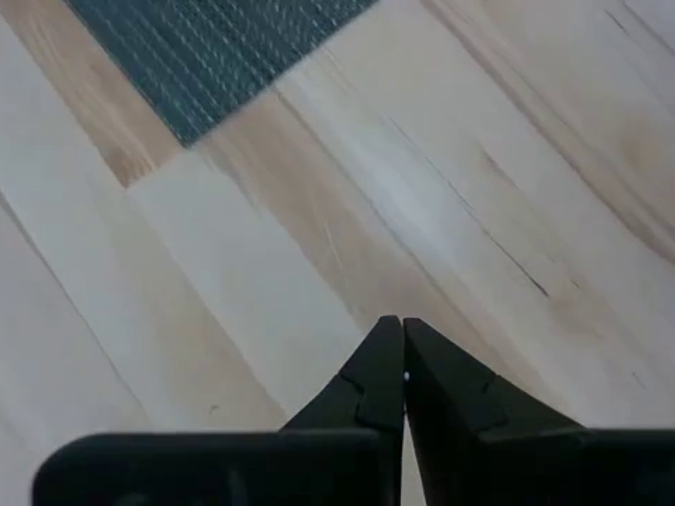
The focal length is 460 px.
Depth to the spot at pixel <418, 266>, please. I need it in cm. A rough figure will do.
18 cm
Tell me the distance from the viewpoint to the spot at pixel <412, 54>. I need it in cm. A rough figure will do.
20 cm
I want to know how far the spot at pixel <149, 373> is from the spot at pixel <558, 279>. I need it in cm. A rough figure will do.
17 cm
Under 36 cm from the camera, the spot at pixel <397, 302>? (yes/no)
yes
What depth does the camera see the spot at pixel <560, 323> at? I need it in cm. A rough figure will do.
18 cm
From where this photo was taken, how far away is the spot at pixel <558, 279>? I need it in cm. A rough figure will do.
18 cm
